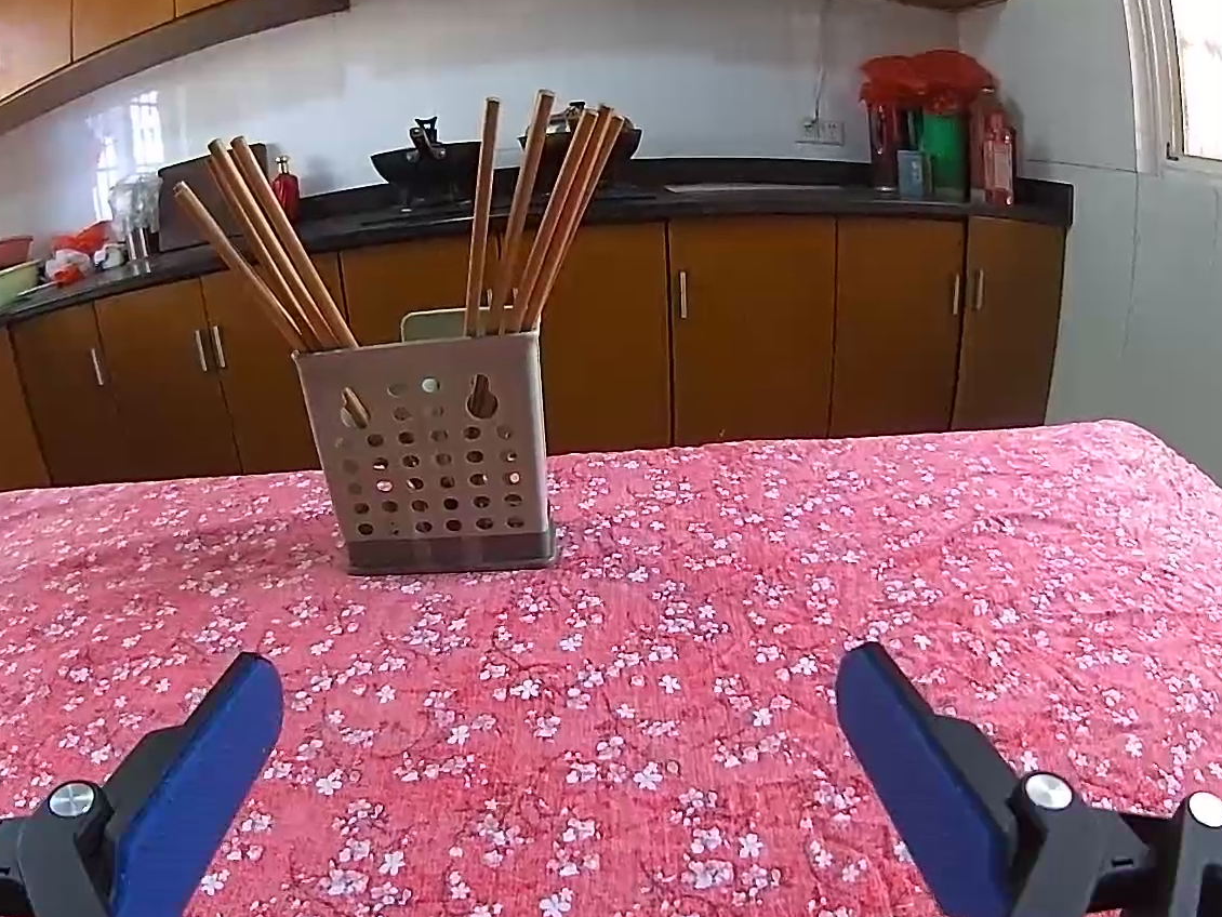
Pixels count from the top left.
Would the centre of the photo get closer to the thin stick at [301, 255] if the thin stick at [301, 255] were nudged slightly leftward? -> no
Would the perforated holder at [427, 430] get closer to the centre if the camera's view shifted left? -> yes
